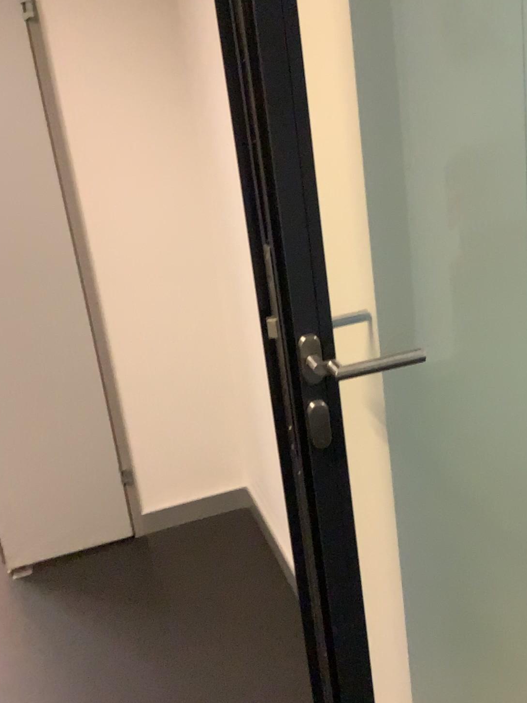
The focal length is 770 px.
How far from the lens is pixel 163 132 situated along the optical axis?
2396 mm

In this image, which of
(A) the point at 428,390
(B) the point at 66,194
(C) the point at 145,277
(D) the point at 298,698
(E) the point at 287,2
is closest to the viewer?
(E) the point at 287,2

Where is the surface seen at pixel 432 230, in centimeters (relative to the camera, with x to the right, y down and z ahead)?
(27, -19, 121)

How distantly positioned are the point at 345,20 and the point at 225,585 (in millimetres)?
1817

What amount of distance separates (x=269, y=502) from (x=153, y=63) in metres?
1.49

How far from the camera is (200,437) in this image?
2.77 meters

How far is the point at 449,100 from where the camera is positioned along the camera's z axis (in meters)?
1.16

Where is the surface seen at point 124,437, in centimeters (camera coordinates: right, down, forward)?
(-47, 29, 267)

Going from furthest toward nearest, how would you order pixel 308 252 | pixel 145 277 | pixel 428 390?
pixel 145 277 → pixel 428 390 → pixel 308 252

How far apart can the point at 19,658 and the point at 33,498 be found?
534mm

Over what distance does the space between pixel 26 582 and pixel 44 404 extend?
1.95ft

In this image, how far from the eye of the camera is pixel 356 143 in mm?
1151

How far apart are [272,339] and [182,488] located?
1829 millimetres

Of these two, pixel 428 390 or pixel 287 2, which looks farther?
pixel 428 390

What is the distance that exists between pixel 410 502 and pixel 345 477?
236mm

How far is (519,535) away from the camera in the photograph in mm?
1430

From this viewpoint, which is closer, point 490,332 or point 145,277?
point 490,332

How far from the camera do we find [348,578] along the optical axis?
120 cm

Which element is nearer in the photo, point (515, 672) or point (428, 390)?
point (428, 390)

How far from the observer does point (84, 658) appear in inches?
86.7

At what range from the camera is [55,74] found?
2283 mm

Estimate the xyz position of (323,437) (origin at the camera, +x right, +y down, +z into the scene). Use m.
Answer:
(0.09, 0.12, 1.11)

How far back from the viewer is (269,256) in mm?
1050
